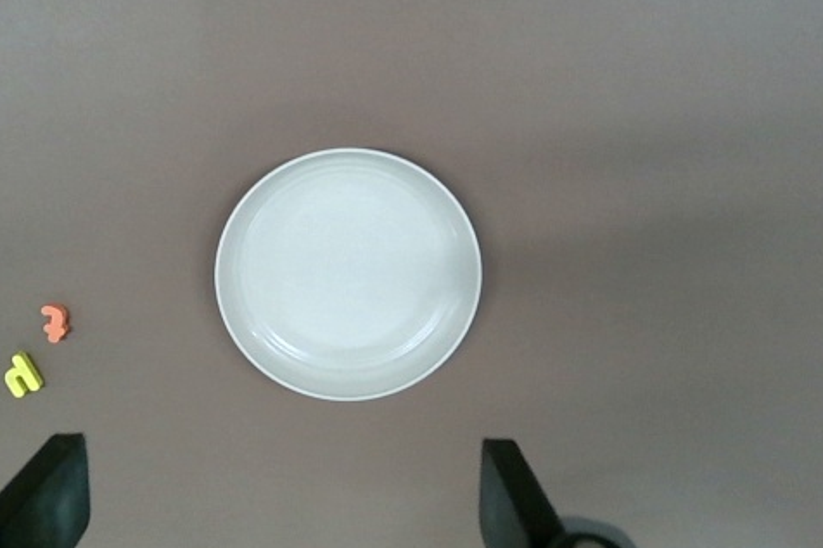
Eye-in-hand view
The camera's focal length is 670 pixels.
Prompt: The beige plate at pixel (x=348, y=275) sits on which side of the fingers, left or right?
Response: Right

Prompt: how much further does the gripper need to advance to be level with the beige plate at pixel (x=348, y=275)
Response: About 35.4 centimetres

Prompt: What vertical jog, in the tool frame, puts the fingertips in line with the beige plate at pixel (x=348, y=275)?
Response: Down by 3.2 centimetres

